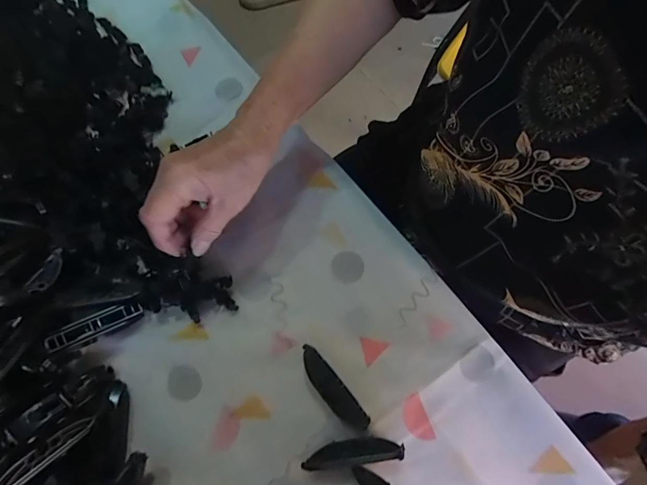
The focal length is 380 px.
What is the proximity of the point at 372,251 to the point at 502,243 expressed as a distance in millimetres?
115

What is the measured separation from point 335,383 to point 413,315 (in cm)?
9.4

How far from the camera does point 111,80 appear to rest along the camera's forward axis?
0.418 m

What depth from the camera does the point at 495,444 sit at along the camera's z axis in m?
0.317

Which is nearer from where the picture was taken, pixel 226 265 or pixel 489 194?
pixel 489 194

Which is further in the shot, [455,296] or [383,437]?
[455,296]

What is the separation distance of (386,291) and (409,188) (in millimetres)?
140

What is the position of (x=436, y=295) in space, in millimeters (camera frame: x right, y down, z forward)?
(106, 50, 355)

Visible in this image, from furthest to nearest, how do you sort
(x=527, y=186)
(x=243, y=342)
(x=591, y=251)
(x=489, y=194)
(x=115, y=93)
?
(x=115, y=93) → (x=243, y=342) → (x=489, y=194) → (x=527, y=186) → (x=591, y=251)

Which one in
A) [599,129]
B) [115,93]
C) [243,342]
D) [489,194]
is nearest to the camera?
[599,129]

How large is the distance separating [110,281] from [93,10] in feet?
1.116

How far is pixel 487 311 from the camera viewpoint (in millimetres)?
408

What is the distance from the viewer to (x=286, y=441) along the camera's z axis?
316mm

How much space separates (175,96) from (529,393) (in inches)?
18.18

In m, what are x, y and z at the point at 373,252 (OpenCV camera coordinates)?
(0.049, 0.010, 0.369)

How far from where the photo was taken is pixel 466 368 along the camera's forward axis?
33.4cm

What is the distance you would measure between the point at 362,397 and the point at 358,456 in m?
0.045

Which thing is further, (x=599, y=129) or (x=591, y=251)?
(x=591, y=251)

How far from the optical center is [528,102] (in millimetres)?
245

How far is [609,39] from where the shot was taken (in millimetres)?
190

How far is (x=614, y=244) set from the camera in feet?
0.774

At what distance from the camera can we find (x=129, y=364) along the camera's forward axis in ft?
1.102

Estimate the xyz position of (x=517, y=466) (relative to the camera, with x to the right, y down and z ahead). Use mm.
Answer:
(160, 185, 311)
